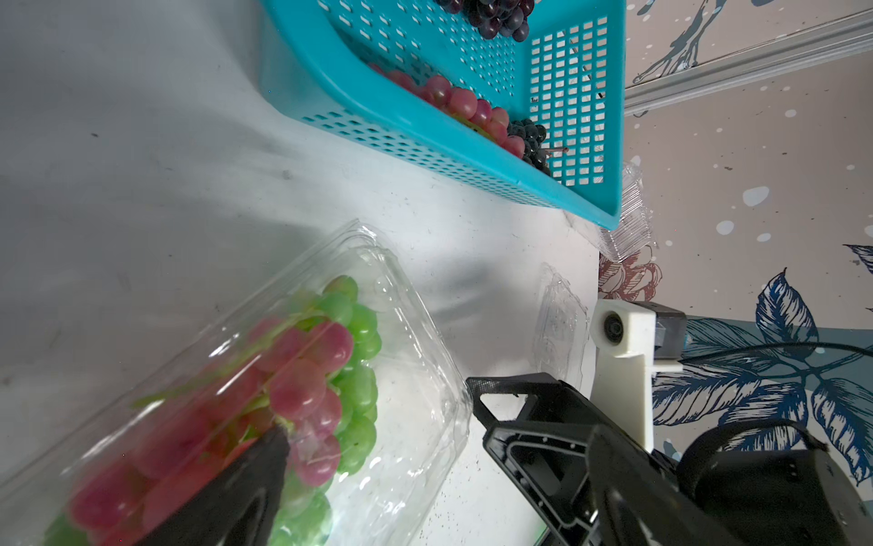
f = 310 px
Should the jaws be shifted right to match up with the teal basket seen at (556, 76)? yes
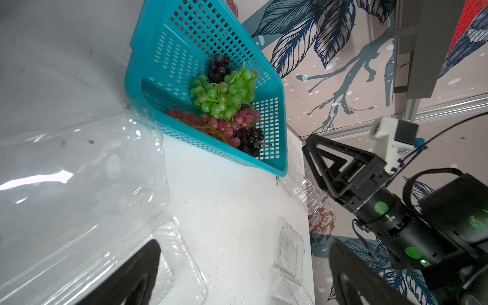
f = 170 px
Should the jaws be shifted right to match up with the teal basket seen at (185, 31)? no
